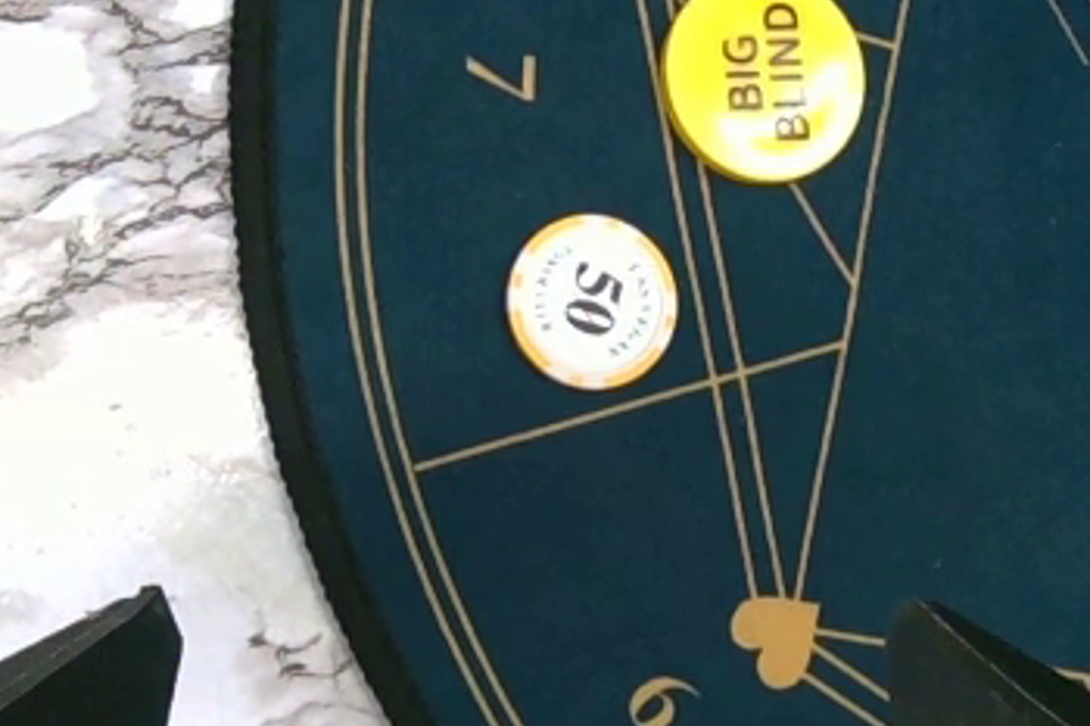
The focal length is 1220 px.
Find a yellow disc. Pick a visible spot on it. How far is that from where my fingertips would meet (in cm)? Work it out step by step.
Where the fingertips would meet: at (527, 630), depth ≈ 14.9 cm
Yellow disc: at (764, 57), depth ≈ 29.0 cm
Forward = object depth - fingertip depth = 29.0 - 14.9 = 14.1 cm
Right of the fingertips ≈ 5.0 cm
Down from the fingertips ≈ -11.8 cm
Distance = sqrt(forward^2 + right^2 + down^2) = sqrt(14.1^2 + 5.0^2 + (-11.8)^2) = 19.1 cm
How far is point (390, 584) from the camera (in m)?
0.274
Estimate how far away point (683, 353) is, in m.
0.289
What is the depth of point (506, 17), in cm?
27.7
